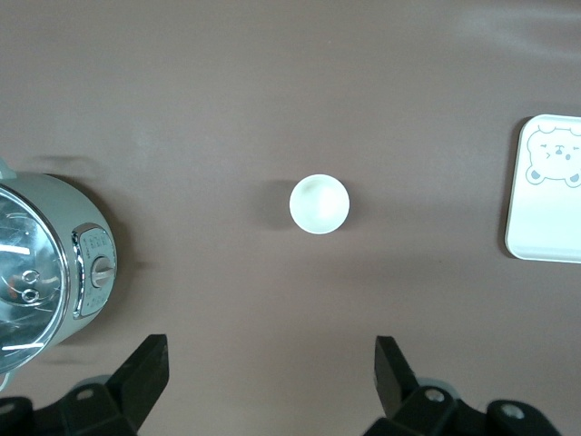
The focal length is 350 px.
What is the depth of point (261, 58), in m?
0.516
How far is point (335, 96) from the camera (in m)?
0.524
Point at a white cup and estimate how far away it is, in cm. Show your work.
Pixel: (320, 199)
Opposite edges: (290, 204), (349, 204)
Size in pixels = 349 − 290 = 59 px
Actual size ≈ 7.8 cm
Depth = focal length × actual size ÷ size in pixels = 350 × 7.8 ÷ 59 = 46.3 cm
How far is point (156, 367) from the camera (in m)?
0.141
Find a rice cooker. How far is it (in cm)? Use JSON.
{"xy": [57, 245], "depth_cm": 40.1}
